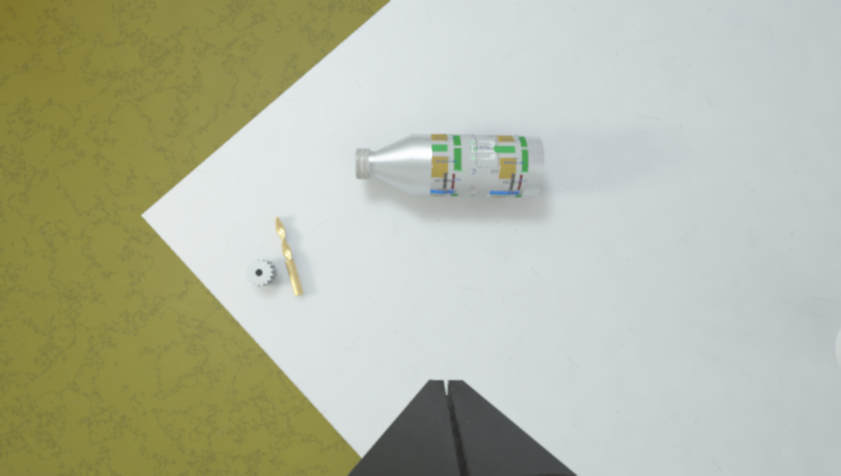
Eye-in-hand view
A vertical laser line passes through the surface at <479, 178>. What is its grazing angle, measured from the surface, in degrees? 53°.
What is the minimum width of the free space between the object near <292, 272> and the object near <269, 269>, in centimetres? 1.0 centimetres.
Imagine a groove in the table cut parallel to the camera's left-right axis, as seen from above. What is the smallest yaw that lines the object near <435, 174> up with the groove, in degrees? 1°.
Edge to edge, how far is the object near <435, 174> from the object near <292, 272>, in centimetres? 8.9 centimetres.
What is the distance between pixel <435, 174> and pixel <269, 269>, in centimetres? 18.5 centimetres.
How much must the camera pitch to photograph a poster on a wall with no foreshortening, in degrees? 84°.
